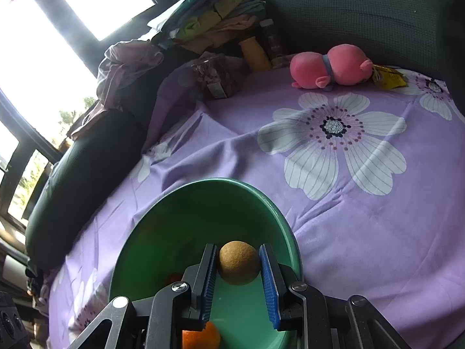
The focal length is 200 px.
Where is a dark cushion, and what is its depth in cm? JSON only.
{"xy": [100, 159], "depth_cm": 49.9}
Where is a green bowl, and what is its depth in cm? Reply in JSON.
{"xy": [218, 211], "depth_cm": 20.6}
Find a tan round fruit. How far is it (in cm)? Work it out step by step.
Location: (238, 261)
Edge pixels: (239, 241), (239, 285)
Span in the image = 285 - 241 = 44 px
Actual span ≈ 2.5 cm
Depth = focal length × actual span / span in the image = 200 × 2.5 / 44 = 11.4 cm
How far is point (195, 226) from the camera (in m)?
0.227
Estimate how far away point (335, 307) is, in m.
0.067
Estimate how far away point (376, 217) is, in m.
0.168
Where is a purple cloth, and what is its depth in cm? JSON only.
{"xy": [382, 184], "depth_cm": 18.4}
